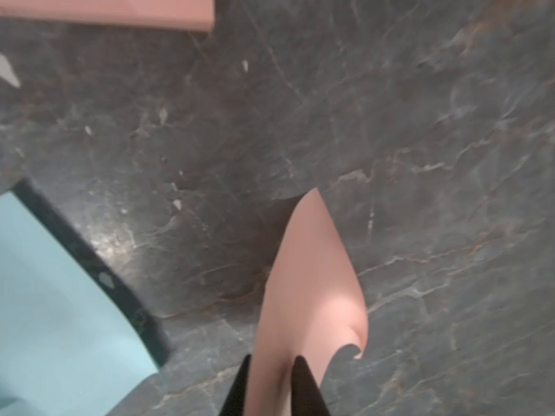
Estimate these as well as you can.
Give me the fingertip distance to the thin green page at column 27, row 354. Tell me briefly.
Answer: Looks like 3.1 inches.
